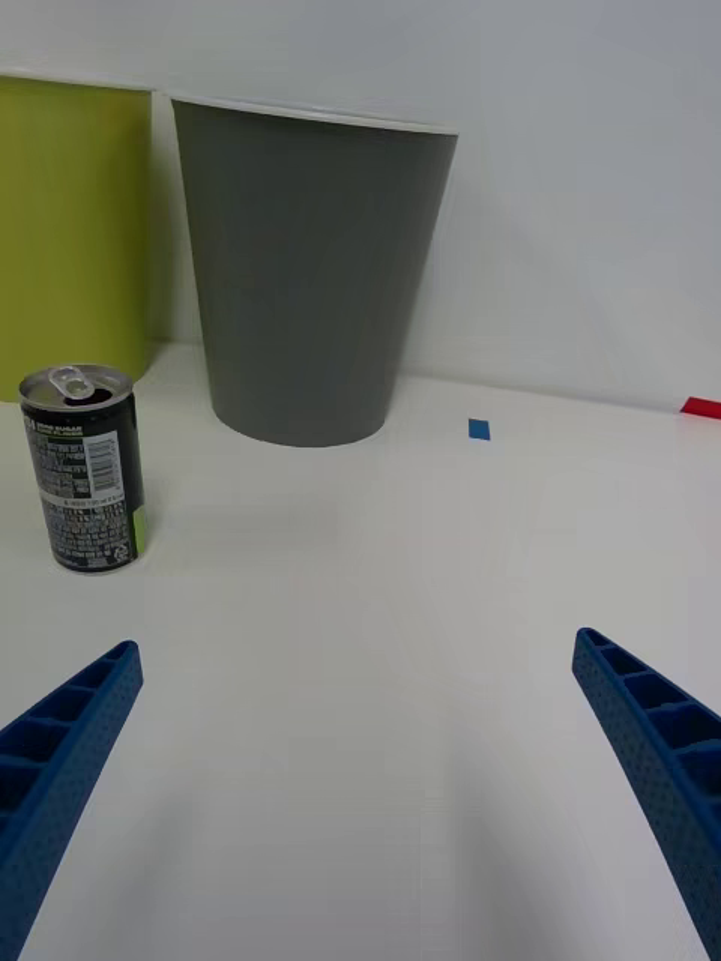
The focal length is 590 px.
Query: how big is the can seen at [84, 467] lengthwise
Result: Around 0.110 meters.
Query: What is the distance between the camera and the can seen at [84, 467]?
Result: Around 0.285 meters.
